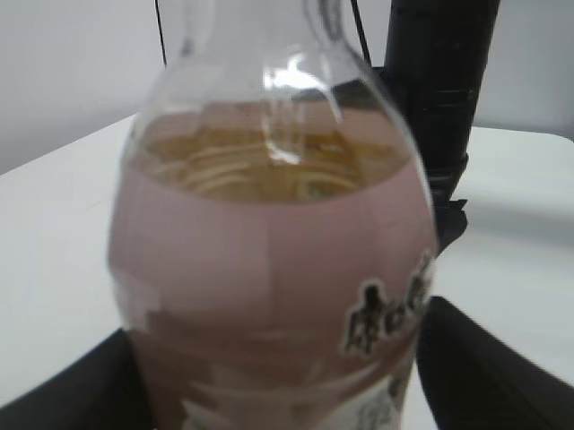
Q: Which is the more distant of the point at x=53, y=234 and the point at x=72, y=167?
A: The point at x=72, y=167
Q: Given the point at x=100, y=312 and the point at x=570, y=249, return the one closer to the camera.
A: The point at x=100, y=312
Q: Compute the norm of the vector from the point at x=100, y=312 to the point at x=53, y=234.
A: 3.9 inches
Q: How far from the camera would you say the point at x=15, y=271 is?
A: 10.8 inches
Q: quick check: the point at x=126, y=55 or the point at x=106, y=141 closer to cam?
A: The point at x=106, y=141
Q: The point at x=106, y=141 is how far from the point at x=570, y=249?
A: 16.8 inches
